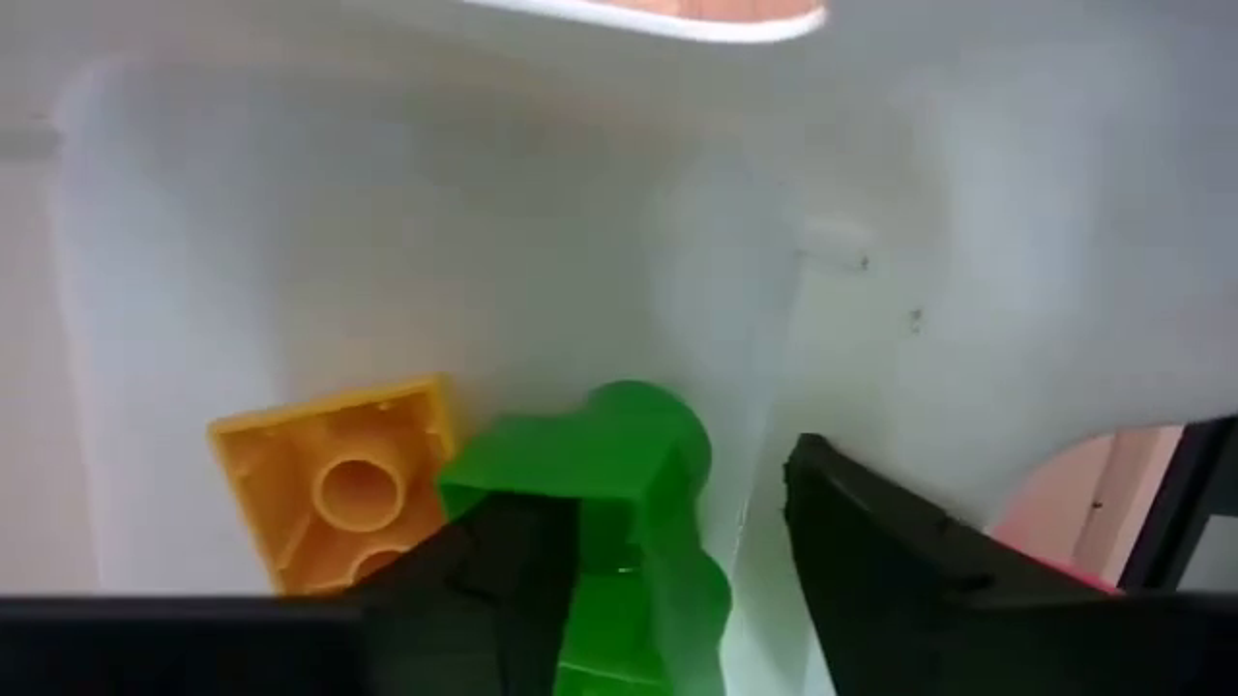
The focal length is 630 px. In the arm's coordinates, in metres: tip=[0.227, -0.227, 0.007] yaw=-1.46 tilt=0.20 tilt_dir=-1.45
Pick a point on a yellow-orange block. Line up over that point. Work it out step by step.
Yellow-orange block: at (341, 492)
Spot straight below the gripper: (682, 462)
Gap right in the picture ≈ -0.055 m
Gap up in the picture ≈ 0.003 m
Picture right, in the arm's axes = (cos(yaw), sin(yaw)) = (cos(-1.46), sin(-1.46)) = (0.111, -0.994)
Picture up, in the arm's axes = (-sin(yaw), cos(yaw)) = (0.994, 0.111)
Move = gap right · picture right + gap up · picture up = -0.055 · (0.111, -0.994) + 0.003 · (0.994, 0.111) = (-0.003, 0.055) m
Target = tip + move = (0.227, -0.227) + (-0.003, 0.055) = (0.224, -0.172) m
Distance to move = √((-0.003)² + 0.055²) = 0.055 m
Lined up to begin with (within 0.02 m)? 0.055 ≥ 0.02, so no
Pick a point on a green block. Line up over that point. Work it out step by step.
Green block: at (610, 505)
Spot straight below the gripper: (682, 462)
Gap right in the picture ≈ -0.016 m
Gap up in the picture ≈ 0.007 m (measured parallel to the ground, though from here the point appears below the landing spot)
Picture right, in the arm's axes = (cos(yaw), sin(yaw)) = (cos(-1.46), sin(-1.46)) = (0.111, -0.994)
Picture up, in the arm's axes = (-sin(yaw), cos(yaw)) = (0.994, 0.111)
Move = gap right · picture right + gap up · picture up = -0.016 · (0.111, -0.994) + 0.007 · (0.994, 0.111) = (0.005, 0.017) m
Target = tip + move = (0.227, -0.227) + (0.005, 0.017) = (0.232, -0.210) m
Distance to move = √(0.005² + 0.017²) = 0.018 m
Lined up to begin with (within 0.02 m)? 0.018 < 0.02, so yes
